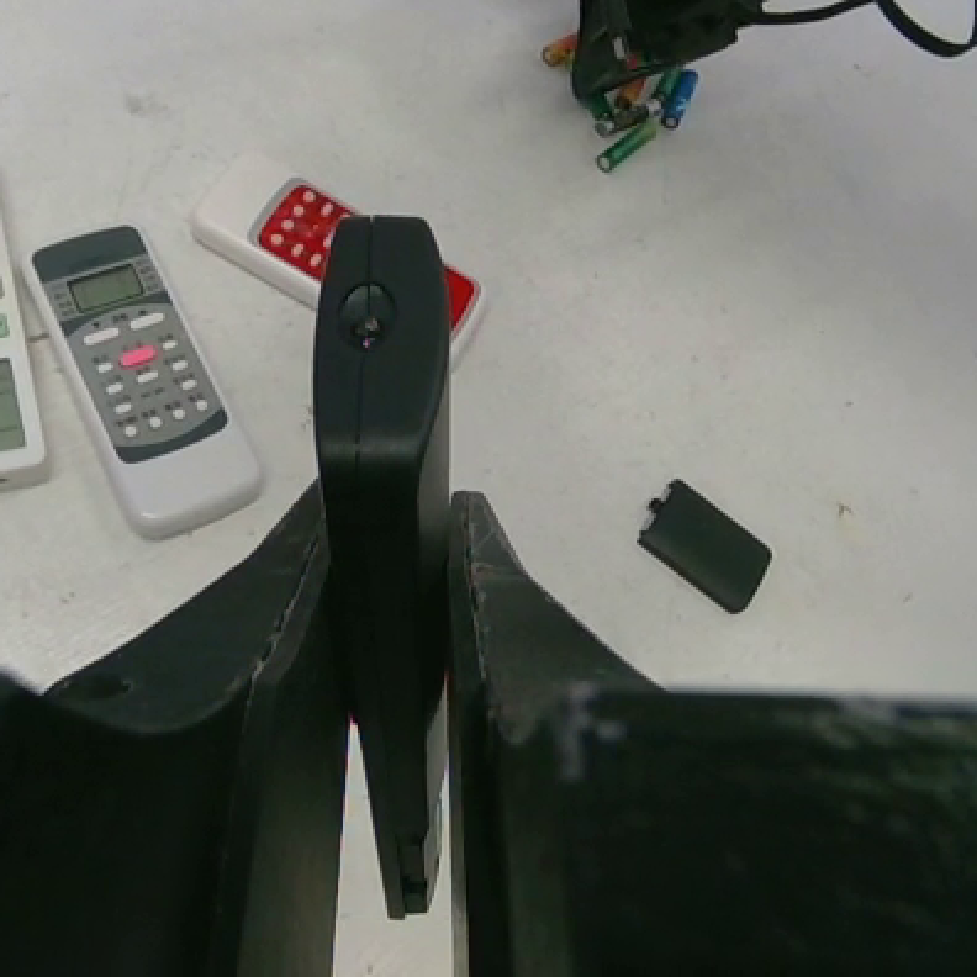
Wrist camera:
Query: To lose sight of the small dark battery cover at (689,534) as quickly as possible by panning, which way should the camera go, right or left? Format: JSON
Result: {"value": "left"}
Query: Should the operator aim the camera further right or left to frame the small dark battery cover at (689,534) in the middle? Format: JSON
Result: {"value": "right"}
